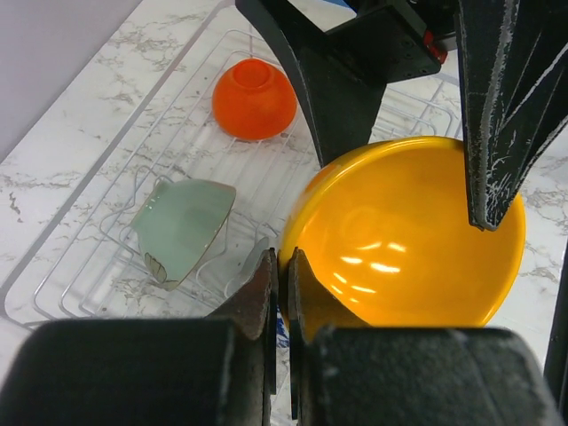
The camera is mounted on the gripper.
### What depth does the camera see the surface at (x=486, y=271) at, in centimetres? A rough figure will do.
Approx. 16 centimetres

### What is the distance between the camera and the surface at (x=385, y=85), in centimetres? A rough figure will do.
Approx. 21 centimetres

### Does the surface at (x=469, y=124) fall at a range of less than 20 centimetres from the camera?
Yes

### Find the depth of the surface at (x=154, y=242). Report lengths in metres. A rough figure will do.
Approx. 0.30 metres

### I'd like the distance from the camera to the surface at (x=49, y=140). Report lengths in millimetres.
Approx. 464 millimetres

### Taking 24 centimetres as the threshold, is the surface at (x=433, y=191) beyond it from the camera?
No

